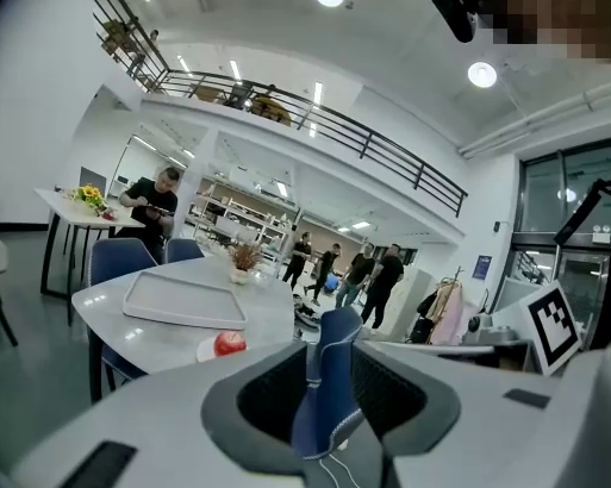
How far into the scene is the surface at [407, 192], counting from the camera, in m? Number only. 2.889
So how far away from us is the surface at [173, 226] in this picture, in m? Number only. 1.735
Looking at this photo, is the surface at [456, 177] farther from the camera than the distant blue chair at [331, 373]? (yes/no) yes
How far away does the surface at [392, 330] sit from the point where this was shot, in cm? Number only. 332.8
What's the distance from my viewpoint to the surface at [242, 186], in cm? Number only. 292.3
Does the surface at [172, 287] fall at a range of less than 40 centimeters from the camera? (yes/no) no
